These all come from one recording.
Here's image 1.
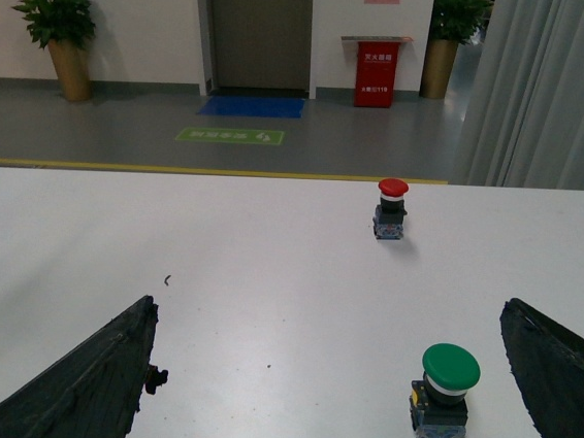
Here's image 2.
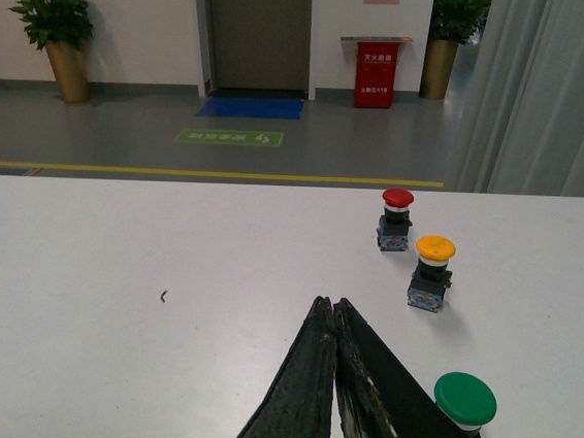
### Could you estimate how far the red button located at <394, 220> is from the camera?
Looking through the camera, the red button located at <394, 220> is about 49.8 cm away.

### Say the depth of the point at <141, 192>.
The camera sees the point at <141, 192> at a depth of 65.0 cm.

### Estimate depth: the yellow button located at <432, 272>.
From the lens, the yellow button located at <432, 272> is about 40.6 cm away.

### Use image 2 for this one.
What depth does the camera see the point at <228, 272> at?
The estimated depth of the point at <228, 272> from the camera is 48.2 cm.

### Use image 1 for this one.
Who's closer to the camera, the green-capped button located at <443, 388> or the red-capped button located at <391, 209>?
From the camera's viewpoint, the closer of the green-capped button located at <443, 388> and the red-capped button located at <391, 209> is the green-capped button.

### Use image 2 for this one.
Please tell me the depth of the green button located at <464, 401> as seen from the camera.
The distance between the camera and the green button located at <464, 401> comes out to 25.4 cm.

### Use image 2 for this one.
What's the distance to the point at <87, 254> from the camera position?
The distance between the lens and the point at <87, 254> is 51.2 cm.

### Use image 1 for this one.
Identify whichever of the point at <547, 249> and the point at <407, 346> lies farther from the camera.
Comparing the point at <407, 346> and the point at <547, 249>, the more distant object is the point at <547, 249>.

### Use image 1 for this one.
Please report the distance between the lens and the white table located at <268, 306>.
The distance between the camera and the white table located at <268, 306> comes out to 43.0 cm.

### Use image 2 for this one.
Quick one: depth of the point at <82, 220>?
Measured from the camera, the point at <82, 220> is 58.1 cm away.

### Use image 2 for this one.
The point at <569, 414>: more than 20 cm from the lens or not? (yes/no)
Yes.

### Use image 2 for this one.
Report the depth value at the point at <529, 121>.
From the lens, the point at <529, 121> is about 109.8 cm away.

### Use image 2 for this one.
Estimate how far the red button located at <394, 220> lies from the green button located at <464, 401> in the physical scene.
In the real scene, the green button located at <464, 401> and the red button located at <394, 220> are separated by 26.9 cm, point to point.

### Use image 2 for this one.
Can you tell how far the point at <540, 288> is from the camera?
From where the picture was taken, the point at <540, 288> is about 46.4 cm away.

